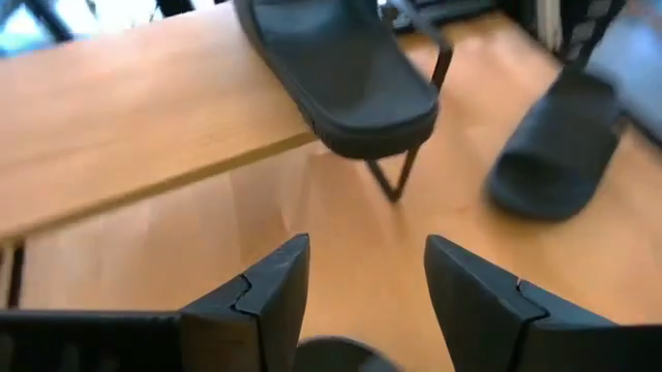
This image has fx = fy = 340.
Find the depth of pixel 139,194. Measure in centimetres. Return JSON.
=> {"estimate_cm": 21.4}
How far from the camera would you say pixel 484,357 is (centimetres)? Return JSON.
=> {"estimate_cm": 6.9}
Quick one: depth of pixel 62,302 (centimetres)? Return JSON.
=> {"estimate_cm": 31.5}
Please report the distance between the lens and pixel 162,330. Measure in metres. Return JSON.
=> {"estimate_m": 0.035}
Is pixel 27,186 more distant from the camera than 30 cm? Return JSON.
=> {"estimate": false}
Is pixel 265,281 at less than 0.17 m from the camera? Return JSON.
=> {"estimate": true}
